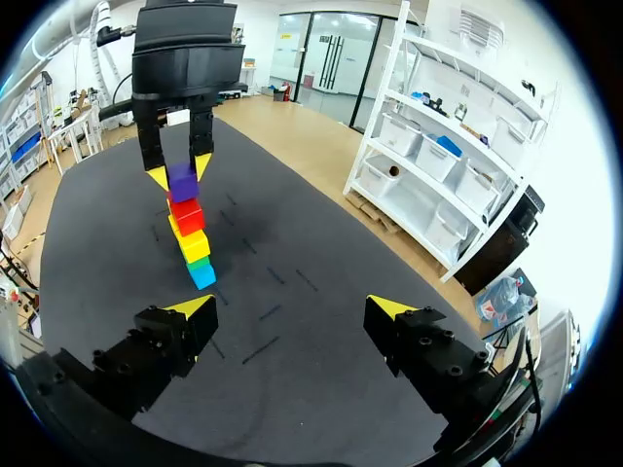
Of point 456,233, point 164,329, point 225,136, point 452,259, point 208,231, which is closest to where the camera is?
point 164,329

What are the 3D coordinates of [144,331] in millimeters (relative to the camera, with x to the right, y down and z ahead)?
(-57, 39, 53)

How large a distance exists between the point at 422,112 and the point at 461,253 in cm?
111.8

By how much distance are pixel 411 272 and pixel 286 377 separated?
0.288 metres

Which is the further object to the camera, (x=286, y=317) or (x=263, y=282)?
(x=263, y=282)

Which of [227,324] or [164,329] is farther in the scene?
[227,324]

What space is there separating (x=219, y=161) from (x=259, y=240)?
273mm

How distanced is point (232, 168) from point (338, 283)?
1.167ft

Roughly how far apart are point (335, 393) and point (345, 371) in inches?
1.34

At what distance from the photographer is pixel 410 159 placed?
1.207 m

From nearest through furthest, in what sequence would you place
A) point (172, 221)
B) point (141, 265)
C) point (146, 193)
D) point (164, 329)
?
1. point (164, 329)
2. point (172, 221)
3. point (141, 265)
4. point (146, 193)

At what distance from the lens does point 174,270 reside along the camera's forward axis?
266 mm

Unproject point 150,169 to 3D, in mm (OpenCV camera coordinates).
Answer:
(-142, -55, 155)

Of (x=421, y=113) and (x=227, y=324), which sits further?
(x=421, y=113)

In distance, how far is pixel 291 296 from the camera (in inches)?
11.02

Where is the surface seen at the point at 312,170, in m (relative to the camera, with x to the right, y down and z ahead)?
(0.138, -0.536, 1.911)

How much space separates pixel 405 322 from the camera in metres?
0.066

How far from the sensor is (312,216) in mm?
402

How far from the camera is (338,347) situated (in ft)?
0.776

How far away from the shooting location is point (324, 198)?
0.447 m

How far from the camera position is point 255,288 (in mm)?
278

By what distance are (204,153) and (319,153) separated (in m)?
2.173

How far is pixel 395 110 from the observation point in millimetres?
1415
